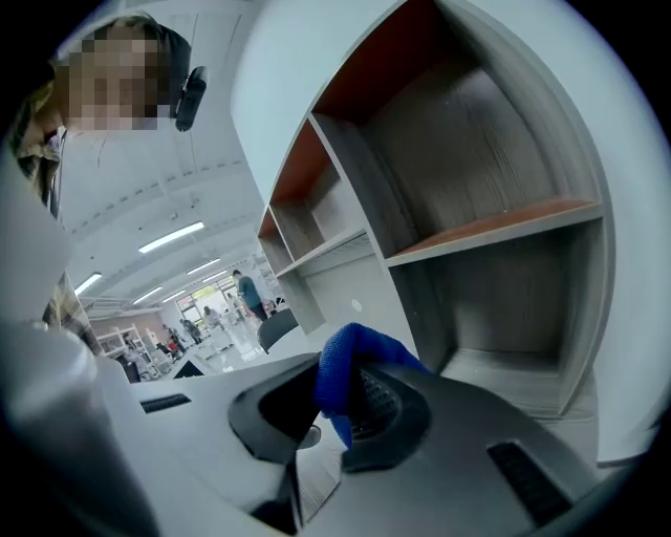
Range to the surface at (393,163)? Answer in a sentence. The camera depth at the surface at (393,163) is 10.3 in.
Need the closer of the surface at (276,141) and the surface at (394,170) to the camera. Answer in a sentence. Out of the surface at (276,141) and the surface at (394,170), closest to the camera is the surface at (394,170).
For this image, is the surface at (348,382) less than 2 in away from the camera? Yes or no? No
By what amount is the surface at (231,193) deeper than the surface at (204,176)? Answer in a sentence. With the surface at (204,176) set to zero depth, the surface at (231,193) sits at 26.8 in.
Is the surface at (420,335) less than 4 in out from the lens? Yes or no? No
